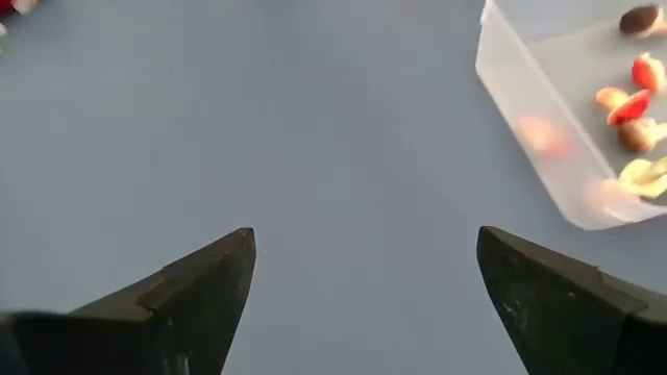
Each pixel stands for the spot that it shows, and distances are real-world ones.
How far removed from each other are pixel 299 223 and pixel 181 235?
97 mm

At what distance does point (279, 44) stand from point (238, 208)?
7.00 inches

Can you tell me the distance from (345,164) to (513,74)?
140 millimetres

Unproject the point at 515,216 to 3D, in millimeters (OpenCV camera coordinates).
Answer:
(133, 21, 246)

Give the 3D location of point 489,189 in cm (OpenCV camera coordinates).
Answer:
(11.9, 0.1, 25.6)

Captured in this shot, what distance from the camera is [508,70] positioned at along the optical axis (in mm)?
245

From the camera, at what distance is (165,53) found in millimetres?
358

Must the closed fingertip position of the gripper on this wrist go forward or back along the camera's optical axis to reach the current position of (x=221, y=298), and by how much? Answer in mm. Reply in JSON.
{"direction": "back", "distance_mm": 28}

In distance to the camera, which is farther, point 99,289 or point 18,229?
point 18,229

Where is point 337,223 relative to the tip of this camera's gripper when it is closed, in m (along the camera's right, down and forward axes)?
(-0.008, 0.009, 0.151)

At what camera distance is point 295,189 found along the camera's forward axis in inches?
10.87

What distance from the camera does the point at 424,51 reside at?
31.6cm

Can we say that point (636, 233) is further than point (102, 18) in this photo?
No

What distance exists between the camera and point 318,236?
0.258 meters

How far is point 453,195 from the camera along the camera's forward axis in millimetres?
258

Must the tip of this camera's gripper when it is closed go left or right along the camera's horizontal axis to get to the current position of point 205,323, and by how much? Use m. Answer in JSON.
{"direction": "left", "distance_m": 0.039}

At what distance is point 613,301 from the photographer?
0.062 m

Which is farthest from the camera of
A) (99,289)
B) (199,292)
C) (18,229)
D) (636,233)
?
(18,229)

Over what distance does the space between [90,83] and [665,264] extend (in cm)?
52.1

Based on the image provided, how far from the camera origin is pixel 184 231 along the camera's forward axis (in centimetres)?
27.3

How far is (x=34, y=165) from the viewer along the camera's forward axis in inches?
12.56

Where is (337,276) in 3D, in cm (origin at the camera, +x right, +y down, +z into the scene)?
(0.3, 6.4, 24.4)

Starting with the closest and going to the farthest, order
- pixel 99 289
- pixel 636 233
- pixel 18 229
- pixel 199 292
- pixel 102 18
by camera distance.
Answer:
1. pixel 199 292
2. pixel 636 233
3. pixel 99 289
4. pixel 18 229
5. pixel 102 18

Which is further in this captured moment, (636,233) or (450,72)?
(450,72)

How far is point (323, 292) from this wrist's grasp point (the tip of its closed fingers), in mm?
145

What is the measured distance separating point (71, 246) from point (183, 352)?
28.7 centimetres

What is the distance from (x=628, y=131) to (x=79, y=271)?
43.5 cm
